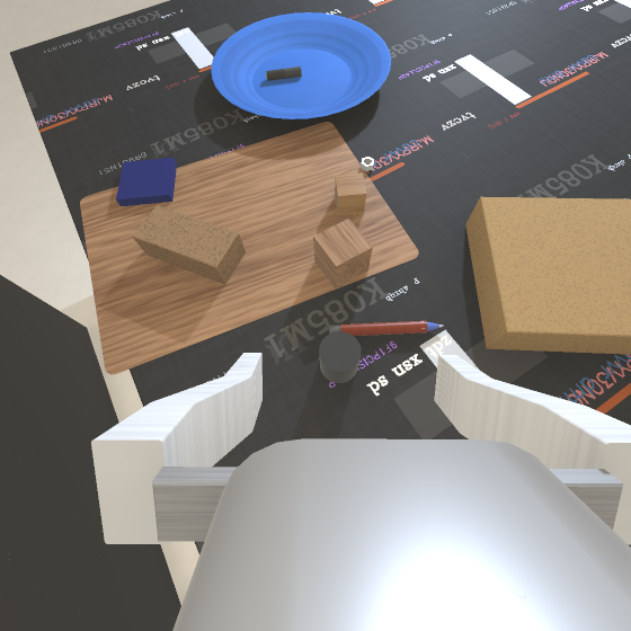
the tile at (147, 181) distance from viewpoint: 0.357 m.
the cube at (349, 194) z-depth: 0.318 m.
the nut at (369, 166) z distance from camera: 0.361 m.
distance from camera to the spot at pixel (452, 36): 0.469 m.
